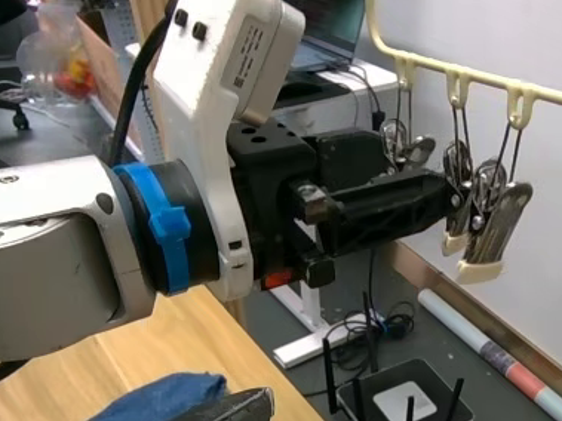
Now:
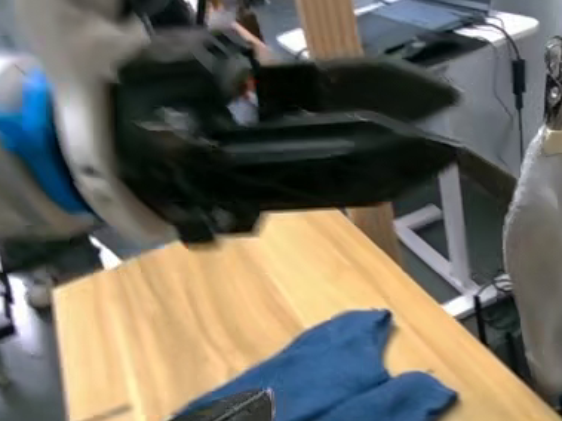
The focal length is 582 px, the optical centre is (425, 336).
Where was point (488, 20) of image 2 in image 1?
[351, 68]
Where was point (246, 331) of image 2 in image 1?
[55, 392]
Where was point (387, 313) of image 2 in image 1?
[221, 379]
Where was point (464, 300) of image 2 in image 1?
[313, 339]
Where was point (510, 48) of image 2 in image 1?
[371, 99]
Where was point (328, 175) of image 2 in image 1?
moved
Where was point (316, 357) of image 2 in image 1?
out of view
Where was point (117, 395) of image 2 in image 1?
out of view
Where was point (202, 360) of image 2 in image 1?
out of view
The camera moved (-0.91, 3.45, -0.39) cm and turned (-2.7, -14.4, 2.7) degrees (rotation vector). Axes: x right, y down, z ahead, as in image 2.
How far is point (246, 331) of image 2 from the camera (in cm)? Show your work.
In image 1: (55, 392)
Lens distortion: too large to triangulate
Depth ≈ 49.4 cm
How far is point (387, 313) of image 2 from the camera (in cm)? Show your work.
In image 1: (221, 379)
Lens distortion: small
Without the rotation = (221, 379) rotated by (2.7, 14.4, -2.7) degrees = (377, 356)
Parallax in y = 356 - 313 = 43 px
Pixels from centre = 356 - 336 = 20 px
Depth = (focal length · move down - pixels from centre · move ahead) / parallax = (582 · 3.45 - 20 · (-0.39)) / 43 = (2007.9 - (-7.8)) / 43 = 2015.7 / 43 = 46.9 cm
